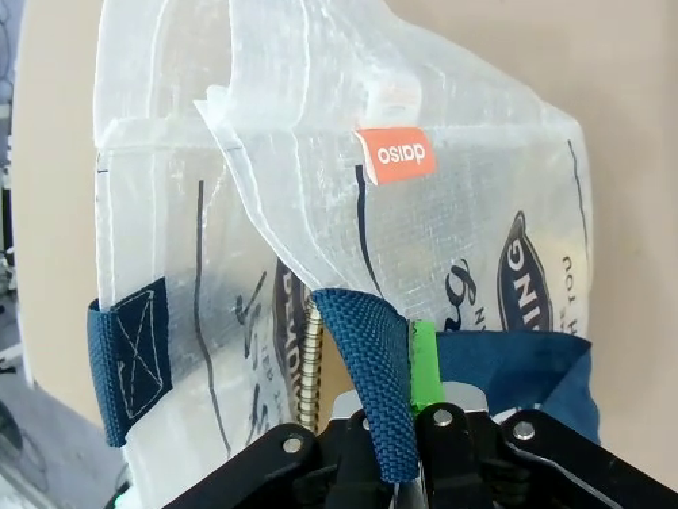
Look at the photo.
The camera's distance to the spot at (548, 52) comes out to 12 inches.
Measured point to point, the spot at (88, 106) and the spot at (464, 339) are 20 inches apart.
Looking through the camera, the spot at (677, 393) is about 13 inches away.
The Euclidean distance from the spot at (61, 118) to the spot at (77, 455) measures 92 inches.
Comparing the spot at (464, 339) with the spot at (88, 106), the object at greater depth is the spot at (88, 106).
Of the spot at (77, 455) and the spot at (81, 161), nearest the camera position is the spot at (81, 161).
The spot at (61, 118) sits 20 inches from the camera.
